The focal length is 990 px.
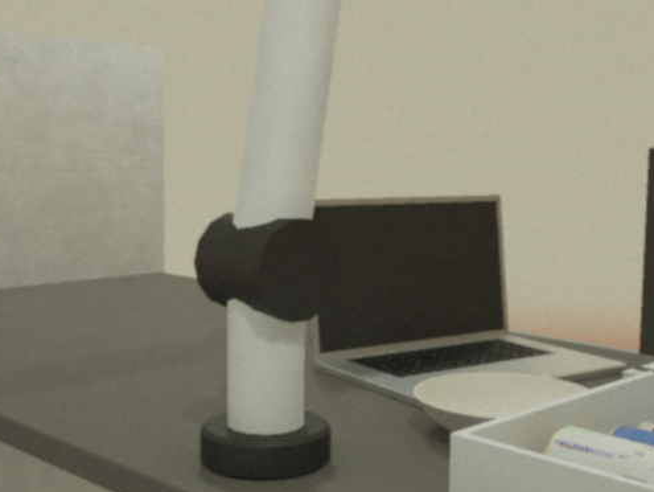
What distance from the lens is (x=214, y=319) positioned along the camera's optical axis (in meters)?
1.615

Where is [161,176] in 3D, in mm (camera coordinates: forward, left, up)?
(2163, 359, 151)

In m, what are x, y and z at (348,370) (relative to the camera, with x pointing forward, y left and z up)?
(1.209, -0.026, -0.153)

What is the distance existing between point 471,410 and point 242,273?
342 mm

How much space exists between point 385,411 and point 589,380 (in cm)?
30.4

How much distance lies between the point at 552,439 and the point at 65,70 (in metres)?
1.487

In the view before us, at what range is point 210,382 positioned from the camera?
1.194 m

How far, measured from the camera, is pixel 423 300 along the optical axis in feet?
4.467

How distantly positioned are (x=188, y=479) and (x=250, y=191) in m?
0.254

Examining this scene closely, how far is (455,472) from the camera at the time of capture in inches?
29.01

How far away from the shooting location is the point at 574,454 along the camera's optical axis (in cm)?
74.2

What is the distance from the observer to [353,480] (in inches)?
33.57

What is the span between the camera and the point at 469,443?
0.725 m

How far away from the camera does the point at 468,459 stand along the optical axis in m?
0.727

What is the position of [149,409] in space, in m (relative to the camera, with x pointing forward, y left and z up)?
(1.076, 0.191, -0.177)

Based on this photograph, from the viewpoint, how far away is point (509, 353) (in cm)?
131.0
